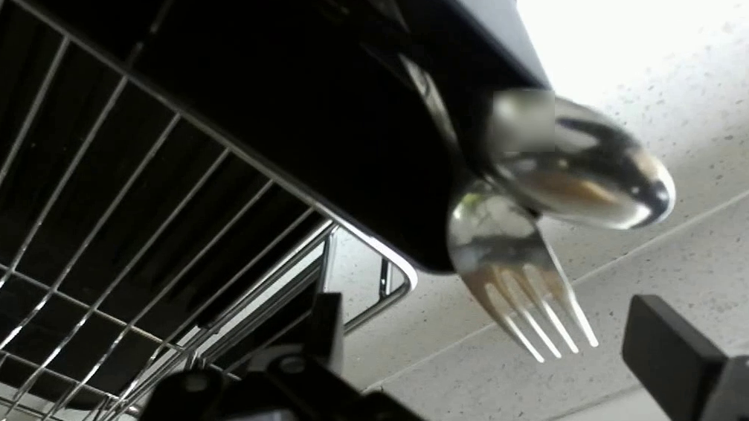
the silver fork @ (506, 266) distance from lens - 14.6 cm.
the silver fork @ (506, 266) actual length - 5.4 cm.
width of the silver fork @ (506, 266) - 2.4 cm.
